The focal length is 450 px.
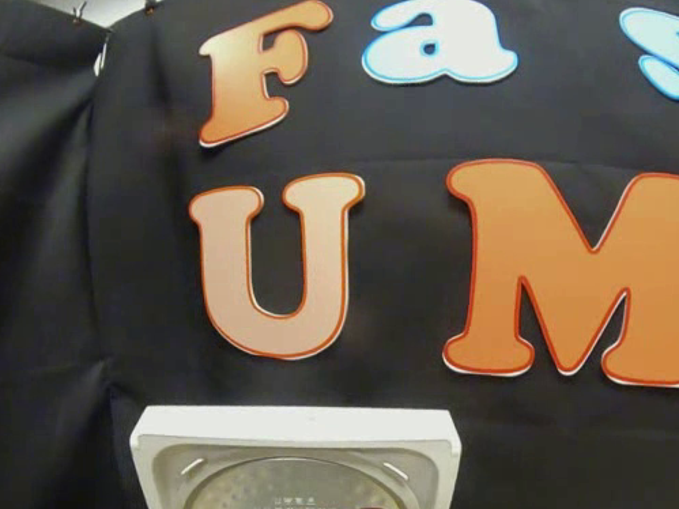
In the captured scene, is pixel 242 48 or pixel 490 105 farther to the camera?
pixel 242 48

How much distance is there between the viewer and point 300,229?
655mm

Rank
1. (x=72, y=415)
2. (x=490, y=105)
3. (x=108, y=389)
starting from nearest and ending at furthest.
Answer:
1. (x=490, y=105)
2. (x=72, y=415)
3. (x=108, y=389)

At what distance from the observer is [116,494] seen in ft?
2.41

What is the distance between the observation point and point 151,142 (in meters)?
0.81

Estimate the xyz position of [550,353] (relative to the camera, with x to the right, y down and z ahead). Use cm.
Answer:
(27.3, 13.1, 50.0)

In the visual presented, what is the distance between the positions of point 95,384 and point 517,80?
3.296ft

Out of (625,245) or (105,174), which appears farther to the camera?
(105,174)

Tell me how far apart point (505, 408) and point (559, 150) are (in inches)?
15.94

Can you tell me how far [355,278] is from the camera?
2.004ft

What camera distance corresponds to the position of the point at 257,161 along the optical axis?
697mm

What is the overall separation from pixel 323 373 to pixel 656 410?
49.1 cm

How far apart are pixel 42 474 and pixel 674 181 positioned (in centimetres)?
119.6

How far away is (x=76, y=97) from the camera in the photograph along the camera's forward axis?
84.0 cm

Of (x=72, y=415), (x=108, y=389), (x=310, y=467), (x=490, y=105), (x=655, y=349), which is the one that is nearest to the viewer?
(x=310, y=467)

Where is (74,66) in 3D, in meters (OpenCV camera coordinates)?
(-0.619, -0.572, 0.831)

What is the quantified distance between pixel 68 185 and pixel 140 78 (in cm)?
31.3

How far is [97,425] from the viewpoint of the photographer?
0.75 m

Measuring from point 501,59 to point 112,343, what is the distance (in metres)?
0.93

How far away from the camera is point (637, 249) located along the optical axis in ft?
1.56

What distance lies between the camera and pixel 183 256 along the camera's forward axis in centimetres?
76.2

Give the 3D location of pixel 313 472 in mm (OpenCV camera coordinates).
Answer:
(-16, 161, 251)

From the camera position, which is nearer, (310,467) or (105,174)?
(310,467)
